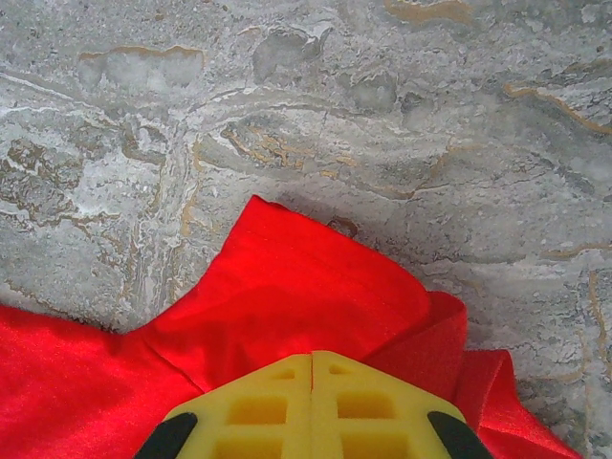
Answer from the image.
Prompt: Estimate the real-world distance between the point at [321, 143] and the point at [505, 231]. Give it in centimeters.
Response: Around 8.1 cm.

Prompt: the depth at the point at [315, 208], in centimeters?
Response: I'd estimate 16.3 cm.

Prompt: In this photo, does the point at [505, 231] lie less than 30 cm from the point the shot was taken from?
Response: Yes.

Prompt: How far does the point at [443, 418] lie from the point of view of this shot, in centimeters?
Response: Approximately 6.1 cm.

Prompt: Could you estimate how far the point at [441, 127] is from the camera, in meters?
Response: Roughly 0.145 m from the viewpoint.

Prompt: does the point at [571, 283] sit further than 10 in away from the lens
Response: No.

